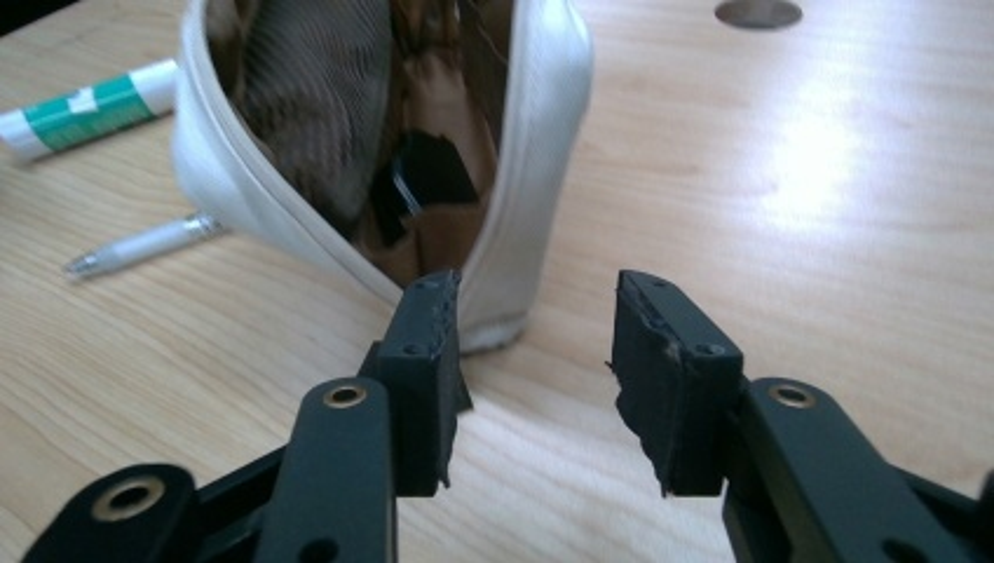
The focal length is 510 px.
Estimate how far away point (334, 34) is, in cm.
18.7
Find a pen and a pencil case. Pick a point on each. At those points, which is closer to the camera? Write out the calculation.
Pen: pixel (174, 235), depth: about 22.2 cm
Pencil case: pixel (380, 113), depth: about 18.7 cm
Depths: 18.7 < 22.2
Closer to the camera: pencil case
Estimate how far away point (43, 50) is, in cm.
39.2
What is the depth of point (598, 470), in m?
0.147
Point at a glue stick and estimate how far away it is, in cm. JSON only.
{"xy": [125, 99], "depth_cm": 28.7}
